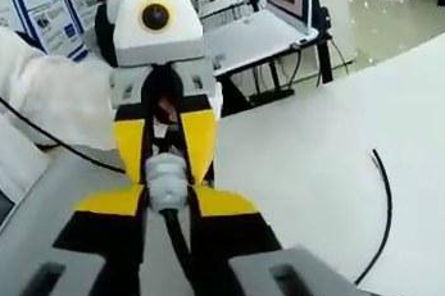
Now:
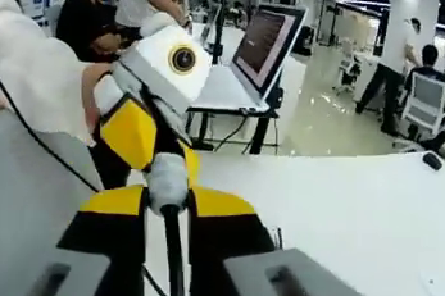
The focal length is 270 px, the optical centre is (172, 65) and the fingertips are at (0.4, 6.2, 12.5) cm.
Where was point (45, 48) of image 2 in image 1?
[79, 73]
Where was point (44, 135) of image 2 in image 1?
[106, 155]
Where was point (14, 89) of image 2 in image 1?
[69, 121]
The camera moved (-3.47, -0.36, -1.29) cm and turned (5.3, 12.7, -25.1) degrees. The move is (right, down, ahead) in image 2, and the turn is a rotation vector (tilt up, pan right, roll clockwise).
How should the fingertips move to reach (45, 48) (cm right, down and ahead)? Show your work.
Same point in image 1: (79, 73)
Lens distortion: too large to triangulate
Estimated depth ≈ 29.7 cm
Right of the camera ≈ -15.1 cm
Down from the camera ≈ -2.1 cm
Offset = (right, down, depth) − fingertips = (-15.1, -2.1, 29.7) − (0.4, 6.2, 12.5) = (-15.5, -8.3, 17.2) cm
Between the fingers? no
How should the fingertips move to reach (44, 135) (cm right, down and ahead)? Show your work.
Same point in image 1: (106, 155)
Lens distortion: too large to triangulate
Estimated depth ≈ 29.3 cm
Right of the camera ≈ -15.5 cm
Down from the camera ≈ 8.4 cm
Offset = (right, down, depth) − fingertips = (-15.5, 8.4, 29.3) − (0.4, 6.2, 12.5) = (-15.9, 2.2, 16.8) cm
Between the fingers? no
